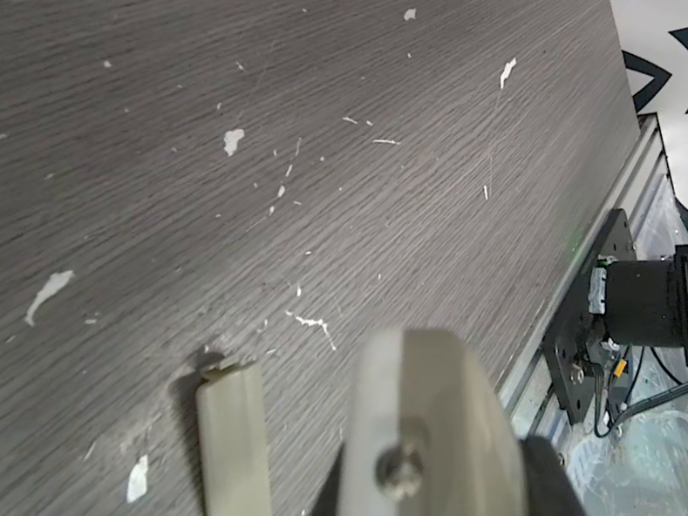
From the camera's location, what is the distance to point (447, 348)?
0.242 ft

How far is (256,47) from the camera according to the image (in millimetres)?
231

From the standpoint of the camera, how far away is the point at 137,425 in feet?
0.67

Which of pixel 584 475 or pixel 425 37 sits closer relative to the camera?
pixel 425 37

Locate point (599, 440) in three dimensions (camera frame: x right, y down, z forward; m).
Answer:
(0.201, 0.129, 0.457)

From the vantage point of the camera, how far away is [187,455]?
0.22 m

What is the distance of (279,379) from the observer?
243 millimetres

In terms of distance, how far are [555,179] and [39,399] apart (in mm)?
362

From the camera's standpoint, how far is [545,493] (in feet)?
0.28

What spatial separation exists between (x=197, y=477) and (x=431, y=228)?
0.16 m

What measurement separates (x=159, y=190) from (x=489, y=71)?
245 millimetres

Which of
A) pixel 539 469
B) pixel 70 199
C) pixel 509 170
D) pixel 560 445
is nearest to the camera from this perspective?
pixel 539 469

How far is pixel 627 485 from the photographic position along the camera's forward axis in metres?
0.50

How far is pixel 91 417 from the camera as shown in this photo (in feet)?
0.64

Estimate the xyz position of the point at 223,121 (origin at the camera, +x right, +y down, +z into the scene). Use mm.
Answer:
(-43, -49, 222)

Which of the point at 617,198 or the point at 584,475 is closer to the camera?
the point at 584,475

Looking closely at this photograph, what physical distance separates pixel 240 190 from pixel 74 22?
0.08m

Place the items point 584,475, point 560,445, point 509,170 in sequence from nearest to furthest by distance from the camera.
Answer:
point 509,170
point 560,445
point 584,475

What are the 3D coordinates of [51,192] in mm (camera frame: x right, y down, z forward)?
(-81, -20, 182)

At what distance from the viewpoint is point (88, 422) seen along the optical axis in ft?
0.63

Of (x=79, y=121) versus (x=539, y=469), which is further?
(x=79, y=121)

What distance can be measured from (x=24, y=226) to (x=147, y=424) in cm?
6.8

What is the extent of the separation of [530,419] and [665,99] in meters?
0.45
